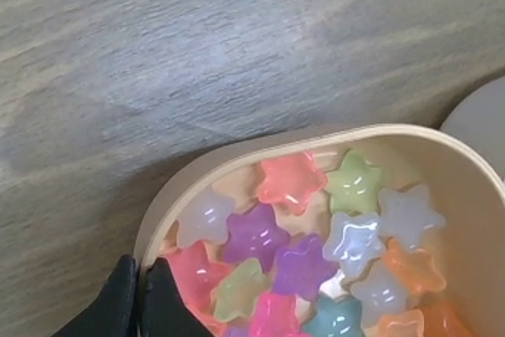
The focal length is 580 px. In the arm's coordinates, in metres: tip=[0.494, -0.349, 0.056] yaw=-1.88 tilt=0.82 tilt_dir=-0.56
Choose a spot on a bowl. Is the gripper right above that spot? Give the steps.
Bowl: at (467, 193)
Where the gripper would land: (122, 251)
Gap right in the picture ≈ 0.094 m
Gap up in the picture ≈ 0.018 m
Picture right, in the arm's axes = (cos(yaw), sin(yaw)) = (cos(-1.88), sin(-1.88)) = (-0.304, -0.953)
Picture up, in the arm's axes = (-sin(yaw), cos(yaw)) = (0.953, -0.304)
Move = gap right × picture right + gap up × picture up = 0.094 × (-0.304, -0.953) + 0.018 × (0.953, -0.304) = (-0.011, -0.095) m
Goal = tip + move = (0.494, -0.349) + (-0.011, -0.095) = (0.483, -0.444) m
Distance to move = √((-0.011)² + (-0.095)²) = 0.096 m
Lined up (within 0.02 m)? 0.096 ≥ 0.02, so no
